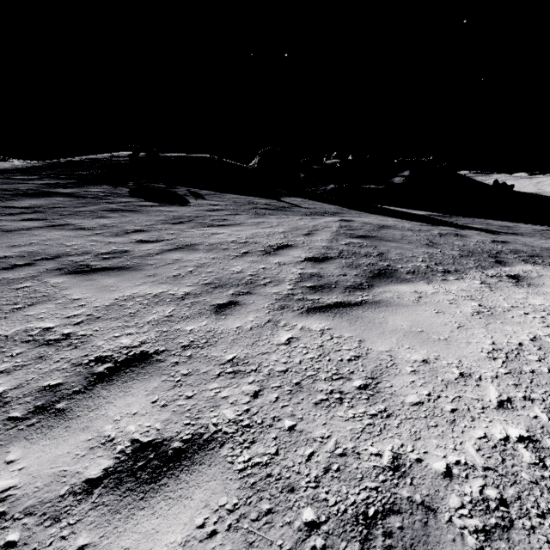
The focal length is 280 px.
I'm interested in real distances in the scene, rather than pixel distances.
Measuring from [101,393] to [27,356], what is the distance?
1.06 meters

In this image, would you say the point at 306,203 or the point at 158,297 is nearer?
the point at 158,297

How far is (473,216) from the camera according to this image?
2062 inches

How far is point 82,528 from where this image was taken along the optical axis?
1.26m

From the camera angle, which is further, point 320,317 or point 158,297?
point 158,297

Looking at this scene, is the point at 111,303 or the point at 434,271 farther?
the point at 434,271

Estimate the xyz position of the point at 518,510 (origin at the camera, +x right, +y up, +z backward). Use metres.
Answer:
(1.08, -1.04, -1.22)

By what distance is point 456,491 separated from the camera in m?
1.31

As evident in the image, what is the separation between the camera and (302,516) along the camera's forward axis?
1253mm

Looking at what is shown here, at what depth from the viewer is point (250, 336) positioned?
2777 millimetres

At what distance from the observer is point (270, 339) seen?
2707 millimetres

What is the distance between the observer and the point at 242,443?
163cm

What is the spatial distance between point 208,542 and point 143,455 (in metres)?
0.63

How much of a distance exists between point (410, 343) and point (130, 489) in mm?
2293

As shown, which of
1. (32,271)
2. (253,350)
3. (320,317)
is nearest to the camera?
(253,350)

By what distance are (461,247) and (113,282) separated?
749 cm

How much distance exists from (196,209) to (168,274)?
672 cm

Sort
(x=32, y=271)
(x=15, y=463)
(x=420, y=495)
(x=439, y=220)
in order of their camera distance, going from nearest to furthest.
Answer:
1. (x=420, y=495)
2. (x=15, y=463)
3. (x=32, y=271)
4. (x=439, y=220)

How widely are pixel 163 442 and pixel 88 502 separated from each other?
408 millimetres

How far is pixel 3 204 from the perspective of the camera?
9133mm

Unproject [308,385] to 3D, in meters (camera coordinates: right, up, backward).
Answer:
(0.25, -0.83, -2.05)

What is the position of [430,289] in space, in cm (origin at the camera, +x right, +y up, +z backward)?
(226, -21, -400)

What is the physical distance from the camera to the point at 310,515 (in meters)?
1.25
